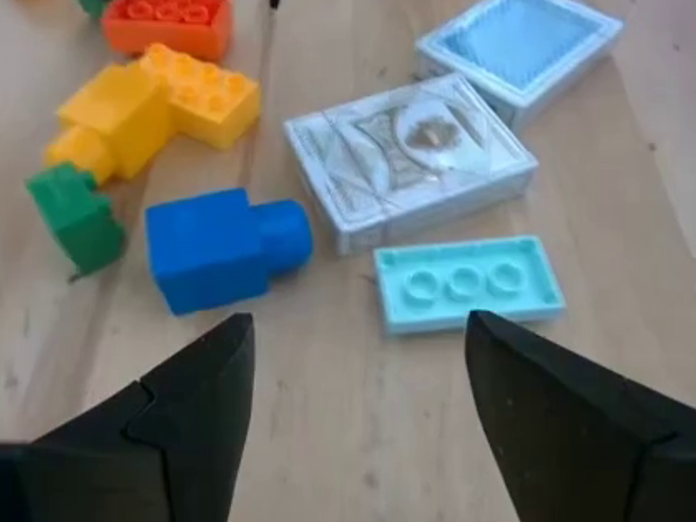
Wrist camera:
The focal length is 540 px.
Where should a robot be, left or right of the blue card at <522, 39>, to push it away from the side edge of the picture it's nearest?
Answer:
Right
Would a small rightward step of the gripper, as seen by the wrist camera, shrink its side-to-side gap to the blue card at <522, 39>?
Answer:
Yes
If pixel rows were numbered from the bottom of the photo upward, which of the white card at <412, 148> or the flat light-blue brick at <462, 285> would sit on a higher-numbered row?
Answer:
The white card
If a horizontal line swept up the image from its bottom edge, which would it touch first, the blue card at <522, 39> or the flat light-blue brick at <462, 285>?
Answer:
The flat light-blue brick
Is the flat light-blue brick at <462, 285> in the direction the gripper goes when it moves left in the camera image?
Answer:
No
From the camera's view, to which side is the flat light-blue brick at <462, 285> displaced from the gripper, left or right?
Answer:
Right
